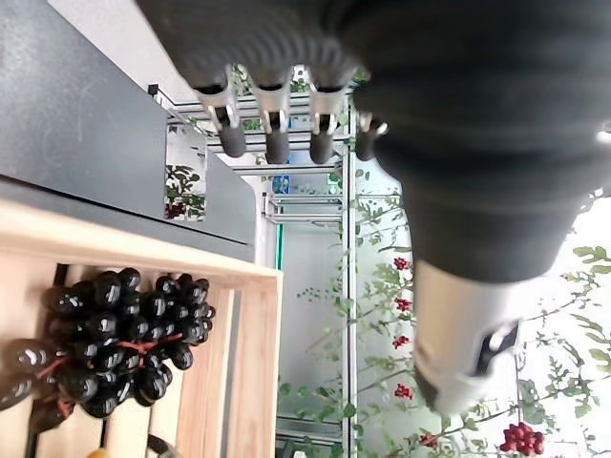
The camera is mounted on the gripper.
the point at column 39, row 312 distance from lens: 0.196 m.
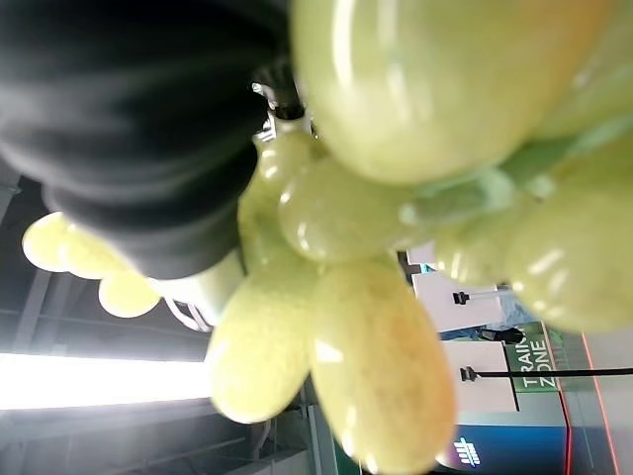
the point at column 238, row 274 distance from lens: 0.084 m.
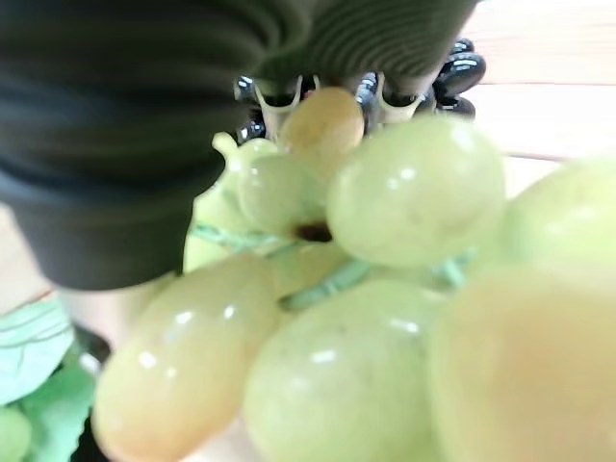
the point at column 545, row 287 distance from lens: 0.061 m.
